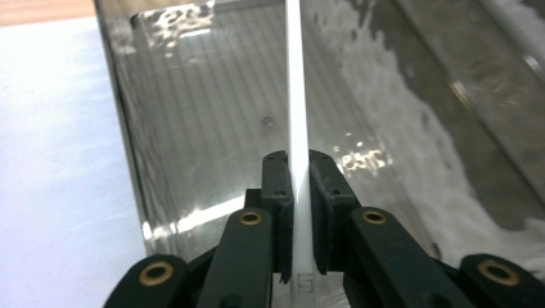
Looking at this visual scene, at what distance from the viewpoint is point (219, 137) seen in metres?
0.19

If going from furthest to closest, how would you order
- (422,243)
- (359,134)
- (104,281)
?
1. (359,134)
2. (422,243)
3. (104,281)

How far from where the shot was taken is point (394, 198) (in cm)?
18.9

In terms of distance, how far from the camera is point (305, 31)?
0.786 feet

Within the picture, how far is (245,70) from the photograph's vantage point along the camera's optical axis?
217 mm

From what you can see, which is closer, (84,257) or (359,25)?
(84,257)

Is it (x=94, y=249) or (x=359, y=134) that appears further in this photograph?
(x=359, y=134)

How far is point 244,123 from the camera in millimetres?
198

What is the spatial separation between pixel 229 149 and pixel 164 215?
0.191 feet

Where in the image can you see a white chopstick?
(296,97)

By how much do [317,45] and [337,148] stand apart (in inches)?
3.72

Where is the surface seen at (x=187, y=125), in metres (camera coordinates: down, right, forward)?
(-0.020, -0.059, 0.192)

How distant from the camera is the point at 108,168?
17.5cm

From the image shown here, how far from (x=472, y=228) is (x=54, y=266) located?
257mm

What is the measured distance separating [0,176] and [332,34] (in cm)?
24.4

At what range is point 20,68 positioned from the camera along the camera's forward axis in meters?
0.20

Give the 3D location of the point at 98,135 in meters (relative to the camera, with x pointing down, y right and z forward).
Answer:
(-0.013, -0.115, 0.183)

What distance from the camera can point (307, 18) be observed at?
0.24 m
